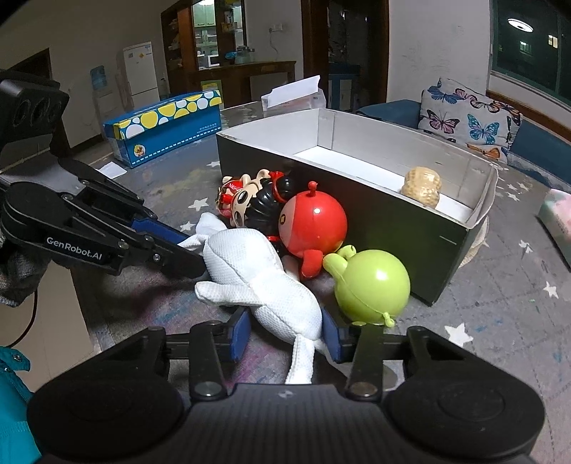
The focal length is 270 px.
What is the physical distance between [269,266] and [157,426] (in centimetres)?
11.7

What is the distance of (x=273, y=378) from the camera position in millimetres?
149

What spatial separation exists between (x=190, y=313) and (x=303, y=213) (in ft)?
0.363

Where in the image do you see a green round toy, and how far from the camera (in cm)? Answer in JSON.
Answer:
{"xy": [370, 285], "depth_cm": 14.8}

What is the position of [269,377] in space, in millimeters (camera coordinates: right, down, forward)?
(-9, 80, 149)

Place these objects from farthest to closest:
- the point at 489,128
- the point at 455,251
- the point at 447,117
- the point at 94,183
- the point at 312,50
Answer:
1. the point at 312,50
2. the point at 447,117
3. the point at 489,128
4. the point at 94,183
5. the point at 455,251

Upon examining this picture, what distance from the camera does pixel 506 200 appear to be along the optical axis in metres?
0.298

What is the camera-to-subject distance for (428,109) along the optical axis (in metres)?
1.314

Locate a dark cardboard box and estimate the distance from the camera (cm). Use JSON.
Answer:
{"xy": [357, 200], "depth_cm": 18.5}

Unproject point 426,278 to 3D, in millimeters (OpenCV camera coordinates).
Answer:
(102, 23, 171)

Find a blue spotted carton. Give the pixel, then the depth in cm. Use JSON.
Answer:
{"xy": [168, 125], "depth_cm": 43.5}

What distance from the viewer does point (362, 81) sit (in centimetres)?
313.9

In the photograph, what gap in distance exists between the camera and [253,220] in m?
0.207

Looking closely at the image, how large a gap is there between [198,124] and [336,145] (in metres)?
0.292

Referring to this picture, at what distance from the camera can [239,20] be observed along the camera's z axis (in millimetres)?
2394

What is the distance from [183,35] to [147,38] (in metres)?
0.703

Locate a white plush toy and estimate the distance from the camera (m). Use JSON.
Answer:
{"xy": [256, 278], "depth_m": 0.146}

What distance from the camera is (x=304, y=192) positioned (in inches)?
7.01

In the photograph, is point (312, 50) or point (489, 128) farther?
point (312, 50)

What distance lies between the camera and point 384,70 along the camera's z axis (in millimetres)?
1668

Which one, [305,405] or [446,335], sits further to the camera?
[446,335]
